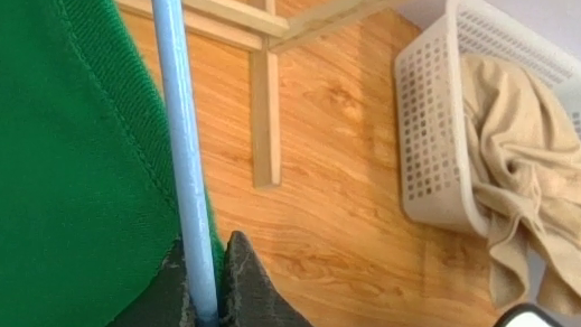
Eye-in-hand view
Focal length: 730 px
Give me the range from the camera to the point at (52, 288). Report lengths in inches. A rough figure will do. 6 inches from the camera.
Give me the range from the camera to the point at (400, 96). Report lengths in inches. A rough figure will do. 33 inches from the camera.
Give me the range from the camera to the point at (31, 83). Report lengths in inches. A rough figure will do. 6 inches from the camera.
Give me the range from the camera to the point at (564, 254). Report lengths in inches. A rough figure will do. 29 inches from the camera.
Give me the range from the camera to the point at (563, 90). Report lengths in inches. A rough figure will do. 39 inches from the camera.
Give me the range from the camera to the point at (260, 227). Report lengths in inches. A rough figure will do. 25 inches from the camera.
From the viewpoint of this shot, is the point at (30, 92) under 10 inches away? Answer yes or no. Yes
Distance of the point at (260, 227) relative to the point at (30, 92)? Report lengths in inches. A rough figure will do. roughly 20 inches
